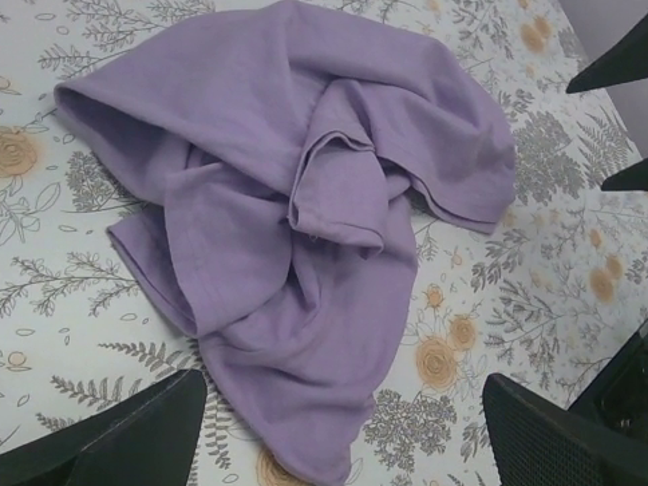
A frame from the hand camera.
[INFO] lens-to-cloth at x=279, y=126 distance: 313 millimetres.
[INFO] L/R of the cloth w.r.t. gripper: Left.
